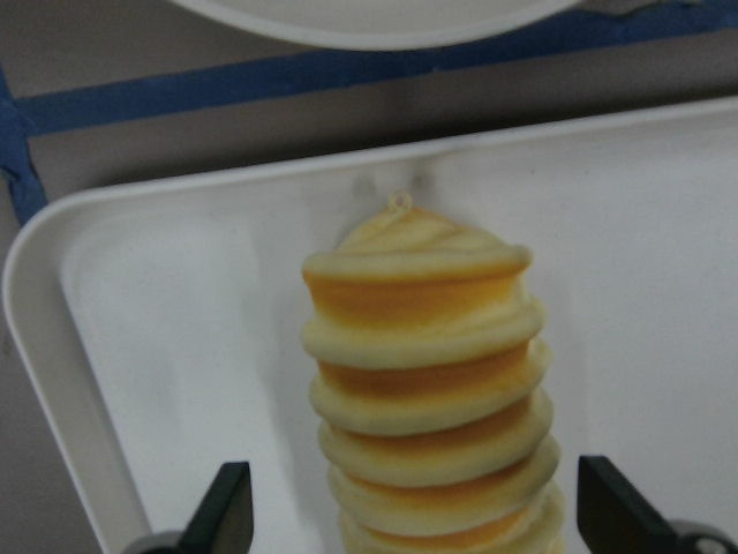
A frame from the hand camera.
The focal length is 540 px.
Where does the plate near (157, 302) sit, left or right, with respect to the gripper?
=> left
